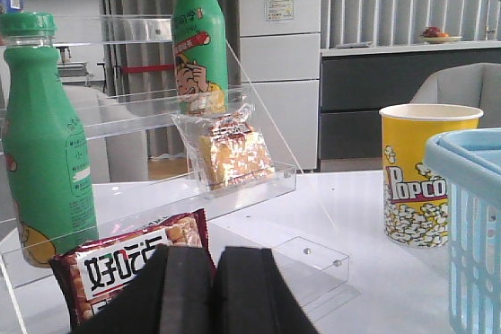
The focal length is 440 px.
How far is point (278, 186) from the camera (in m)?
0.528
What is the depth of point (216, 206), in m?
0.467
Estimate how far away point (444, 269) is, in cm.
53.4
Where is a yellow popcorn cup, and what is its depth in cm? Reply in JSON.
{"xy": [414, 191], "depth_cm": 56.9}
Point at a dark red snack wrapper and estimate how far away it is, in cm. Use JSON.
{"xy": [92, 272], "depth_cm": 34.0}
